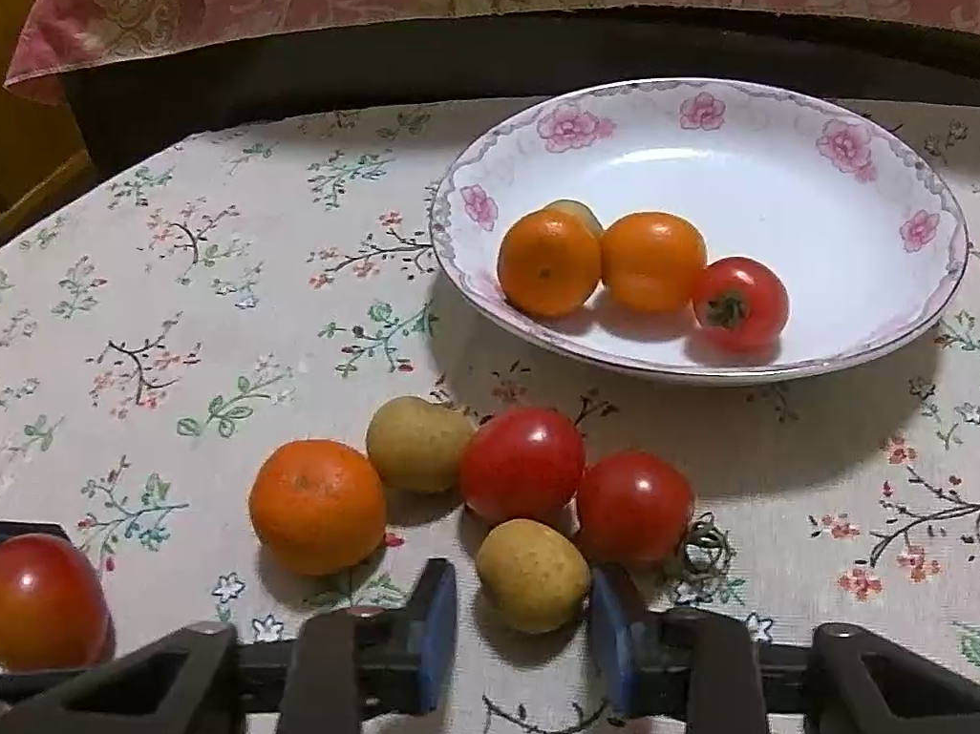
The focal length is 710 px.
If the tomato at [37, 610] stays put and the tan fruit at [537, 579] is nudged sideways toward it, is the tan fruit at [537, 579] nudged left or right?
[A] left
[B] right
[A]
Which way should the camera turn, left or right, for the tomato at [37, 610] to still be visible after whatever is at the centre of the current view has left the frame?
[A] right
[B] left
[B]
